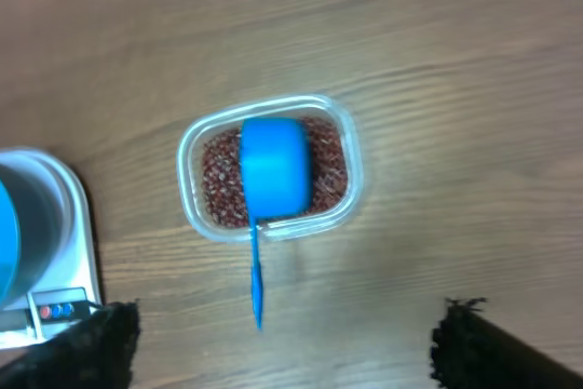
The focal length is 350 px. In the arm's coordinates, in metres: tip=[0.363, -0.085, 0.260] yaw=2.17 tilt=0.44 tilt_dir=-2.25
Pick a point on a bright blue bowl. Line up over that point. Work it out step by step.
Bright blue bowl: pixel (4, 228)
Where the gripper would land: (326, 232)
Offset right in the picture ≈ -0.341 m
Offset up in the picture ≈ -0.007 m
Picture right, in the arm's axes = (cos(yaw), sin(yaw)) = (cos(2.17), sin(2.17)) = (-0.564, 0.826)
Picture up, in the arm's axes = (-sin(yaw), cos(yaw)) = (-0.826, -0.564)
Move = offset right × picture right + offset up × picture up = -0.341 × (-0.564, 0.826) + (-0.007) × (-0.826, -0.564) = (0.198, -0.278) m
New position = tip + move = (0.363, -0.085) + (0.198, -0.278) = (0.561, -0.363) m
Distance to move = √(0.198² + (-0.278)²) = 0.341 m
Already lined up (within 0.02 m)? 0.341 ≥ 0.02, so no
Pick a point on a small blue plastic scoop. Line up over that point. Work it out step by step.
Small blue plastic scoop: pixel (275, 152)
Where the gripper would land: (326, 232)
Offset right in the picture ≈ -0.036 m
Offset up in the picture ≈ 0.064 m
Picture right, in the arm's axes = (cos(yaw), sin(yaw)) = (cos(2.17), sin(2.17)) = (-0.564, 0.826)
Picture up, in the arm's axes = (-sin(yaw), cos(yaw)) = (-0.826, -0.564)
Move = offset right × picture right + offset up × picture up = -0.036 × (-0.564, 0.826) + 0.064 × (-0.826, -0.564) = (-0.033, -0.066) m
New position = tip + move = (0.363, -0.085) + (-0.033, -0.066) = (0.330, -0.151) m
Distance to move = √((-0.033)² + (-0.066)²) = 0.074 m
Already lined up (within 0.02 m)? 0.074 ≥ 0.02, so no
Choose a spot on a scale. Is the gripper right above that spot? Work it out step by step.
Scale: pixel (59, 303)
Where the gripper would land: (326, 232)
Offset right in the picture ≈ -0.299 m
Offset up in the picture ≈ -0.092 m
Picture right, in the arm's axes = (cos(yaw), sin(yaw)) = (cos(2.17), sin(2.17)) = (-0.564, 0.826)
Picture up, in the arm's axes = (-sin(yaw), cos(yaw)) = (-0.826, -0.564)
Move = offset right × picture right + offset up × picture up = -0.299 × (-0.564, 0.826) + (-0.092) × (-0.826, -0.564) = (0.245, -0.195) m
New position = tip + move = (0.363, -0.085) + (0.245, -0.195) = (0.608, -0.280) m
Distance to move = √(0.245² + (-0.195)²) = 0.313 m
Lined up (within 0.02 m)? 0.313 ≥ 0.02, so no
